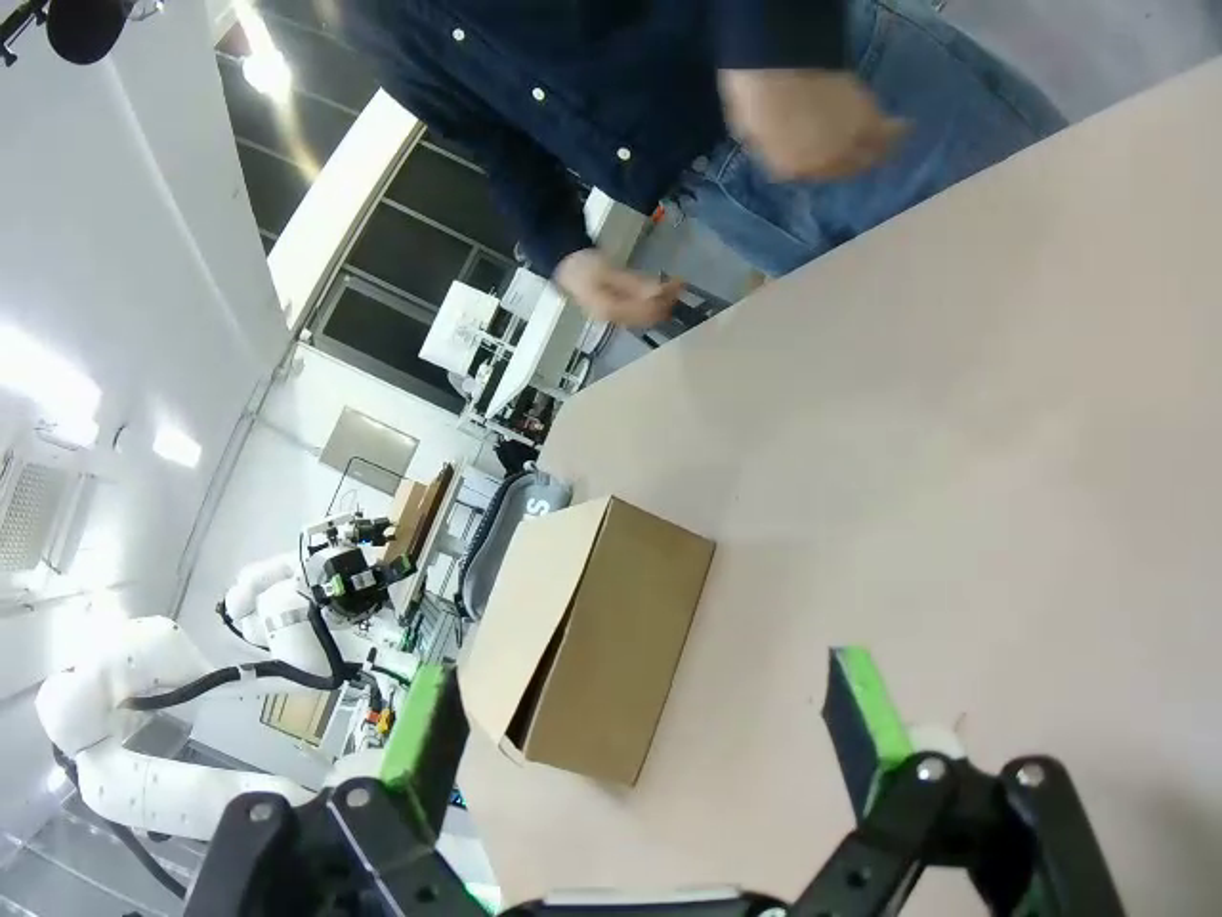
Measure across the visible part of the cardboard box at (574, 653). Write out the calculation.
Physical size ≈ 18.0 cm
Opposite edges: (537, 760), (627, 502)
Size in pixels = sqrt((627 - 537)^2 + (760 - 502)^2) = 273 px
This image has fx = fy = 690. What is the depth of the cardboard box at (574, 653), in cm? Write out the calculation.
Distance from the camera = focal length * physical size / size in pixels = 690 * 18.0 / 273 = 45.5 cm
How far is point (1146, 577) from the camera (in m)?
0.18
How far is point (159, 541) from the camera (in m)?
4.26
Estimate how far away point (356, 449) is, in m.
5.68
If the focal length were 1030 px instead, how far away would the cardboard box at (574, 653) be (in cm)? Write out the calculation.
Distance from the camera = focal length * physical size / size in pixels = 1030 * 18.0 / 273 = 67.9 cm
